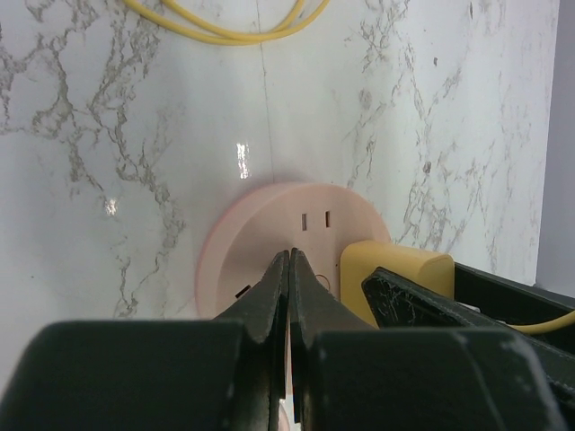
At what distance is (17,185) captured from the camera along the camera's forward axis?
0.115 m

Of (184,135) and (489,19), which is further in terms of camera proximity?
(489,19)

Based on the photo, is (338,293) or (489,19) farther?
(489,19)

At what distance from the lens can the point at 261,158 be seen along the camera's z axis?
17.9cm

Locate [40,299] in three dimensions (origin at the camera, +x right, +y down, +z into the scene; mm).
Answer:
(-89, 29, 123)

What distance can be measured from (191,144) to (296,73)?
7.2cm

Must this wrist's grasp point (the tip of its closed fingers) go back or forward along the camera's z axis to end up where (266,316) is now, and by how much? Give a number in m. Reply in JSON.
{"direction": "back", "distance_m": 0.066}

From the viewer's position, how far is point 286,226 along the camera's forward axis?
15.2 centimetres

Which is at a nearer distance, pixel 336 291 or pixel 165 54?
pixel 165 54

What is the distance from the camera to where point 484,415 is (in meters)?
0.029

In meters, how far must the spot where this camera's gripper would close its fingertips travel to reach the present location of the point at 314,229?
0.021

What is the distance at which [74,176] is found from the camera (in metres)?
0.126

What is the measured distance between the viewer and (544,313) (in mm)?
124

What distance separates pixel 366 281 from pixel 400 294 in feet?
0.058

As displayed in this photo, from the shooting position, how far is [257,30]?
169mm

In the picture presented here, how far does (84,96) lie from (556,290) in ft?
2.443

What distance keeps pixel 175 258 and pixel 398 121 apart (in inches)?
7.26

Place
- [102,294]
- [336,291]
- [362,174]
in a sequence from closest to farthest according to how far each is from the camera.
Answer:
[102,294] < [336,291] < [362,174]

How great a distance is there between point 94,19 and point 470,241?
1.206 ft

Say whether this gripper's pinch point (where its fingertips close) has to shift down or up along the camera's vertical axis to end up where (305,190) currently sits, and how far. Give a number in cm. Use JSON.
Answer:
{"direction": "up", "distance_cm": 3.0}

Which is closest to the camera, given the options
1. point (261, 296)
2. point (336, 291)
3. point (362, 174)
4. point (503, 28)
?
point (261, 296)

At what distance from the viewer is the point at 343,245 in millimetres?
171

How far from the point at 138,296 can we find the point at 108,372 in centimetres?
12.5

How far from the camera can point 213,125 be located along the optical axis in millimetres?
159

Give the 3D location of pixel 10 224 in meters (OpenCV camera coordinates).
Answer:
(-0.093, 0.002, 0.115)

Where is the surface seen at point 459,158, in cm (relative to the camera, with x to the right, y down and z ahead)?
(15.6, -5.4, 32.7)

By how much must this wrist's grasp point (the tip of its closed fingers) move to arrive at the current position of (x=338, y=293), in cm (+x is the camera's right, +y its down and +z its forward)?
(2.4, 1.8, 2.1)
